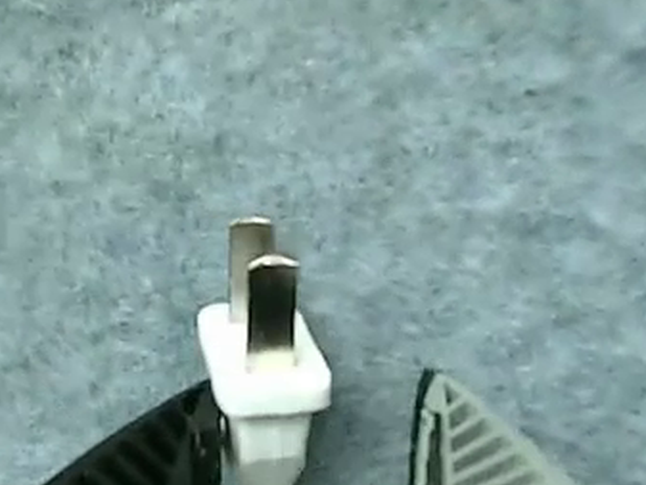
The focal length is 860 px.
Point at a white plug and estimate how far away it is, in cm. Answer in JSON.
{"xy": [267, 369], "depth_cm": 10.9}
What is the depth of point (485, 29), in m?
0.11
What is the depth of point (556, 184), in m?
0.11
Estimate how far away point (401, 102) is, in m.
0.11
